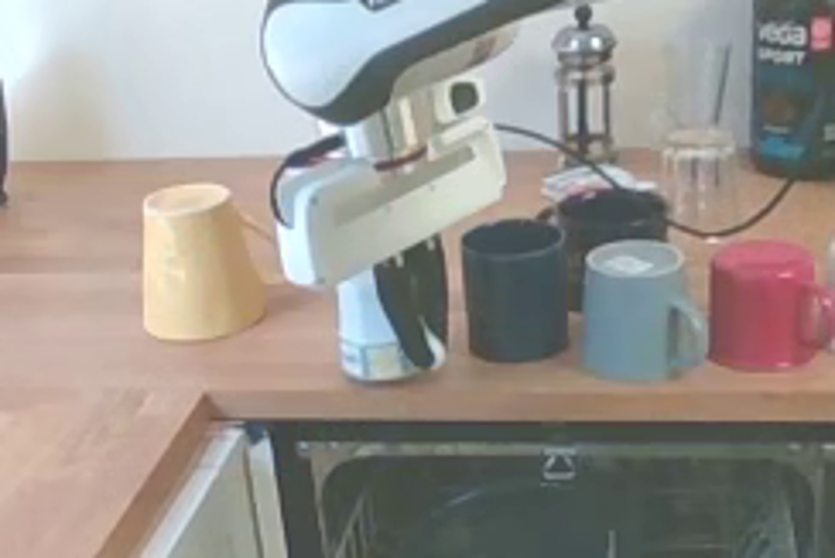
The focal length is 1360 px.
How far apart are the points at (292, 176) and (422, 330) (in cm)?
16.8
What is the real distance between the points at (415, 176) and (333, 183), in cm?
7.9
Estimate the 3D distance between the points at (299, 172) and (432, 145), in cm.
11.1
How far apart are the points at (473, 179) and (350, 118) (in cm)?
22.8
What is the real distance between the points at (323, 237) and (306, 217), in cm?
2.1
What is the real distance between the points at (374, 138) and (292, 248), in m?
0.095
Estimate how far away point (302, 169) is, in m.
0.942
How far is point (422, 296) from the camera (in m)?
1.034
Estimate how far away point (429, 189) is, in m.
1.004
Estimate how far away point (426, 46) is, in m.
0.757
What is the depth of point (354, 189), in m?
0.955
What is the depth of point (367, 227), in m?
0.968
